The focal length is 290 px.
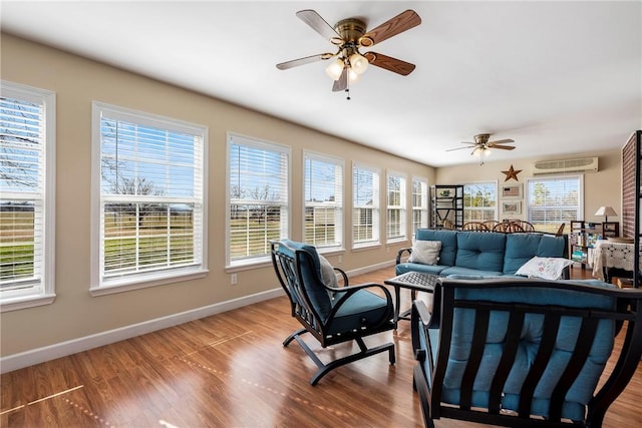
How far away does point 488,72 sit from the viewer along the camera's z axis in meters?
2.90

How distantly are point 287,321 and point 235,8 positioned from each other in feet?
9.72

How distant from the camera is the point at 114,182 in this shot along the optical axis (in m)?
2.85

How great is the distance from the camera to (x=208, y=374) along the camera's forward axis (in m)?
2.28

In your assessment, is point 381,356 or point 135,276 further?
point 135,276

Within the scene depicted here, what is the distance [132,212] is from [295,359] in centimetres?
214

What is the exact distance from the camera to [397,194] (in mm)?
7133

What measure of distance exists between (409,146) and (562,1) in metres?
4.22

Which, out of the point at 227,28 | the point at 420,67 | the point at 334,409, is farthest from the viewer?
the point at 420,67

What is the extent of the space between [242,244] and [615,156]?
7.92 m

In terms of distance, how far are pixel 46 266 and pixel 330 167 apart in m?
3.93

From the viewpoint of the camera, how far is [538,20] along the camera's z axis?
82.3 inches

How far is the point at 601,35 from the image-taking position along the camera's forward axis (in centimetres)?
225

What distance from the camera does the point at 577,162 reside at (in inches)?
260

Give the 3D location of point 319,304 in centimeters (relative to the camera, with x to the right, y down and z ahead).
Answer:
(-1, 67, 218)

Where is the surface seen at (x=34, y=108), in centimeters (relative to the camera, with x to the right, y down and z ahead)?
(-235, -87, 242)

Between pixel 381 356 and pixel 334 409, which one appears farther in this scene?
pixel 381 356

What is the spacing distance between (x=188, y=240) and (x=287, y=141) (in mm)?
2012

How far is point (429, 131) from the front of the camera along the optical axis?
5.04 metres

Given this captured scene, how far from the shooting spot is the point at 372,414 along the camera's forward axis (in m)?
1.82

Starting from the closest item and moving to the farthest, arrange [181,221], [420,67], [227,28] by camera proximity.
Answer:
[227,28] → [420,67] → [181,221]

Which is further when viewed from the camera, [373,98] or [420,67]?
[373,98]

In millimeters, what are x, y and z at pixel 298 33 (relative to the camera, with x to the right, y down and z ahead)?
(-176, -1405, 2291)
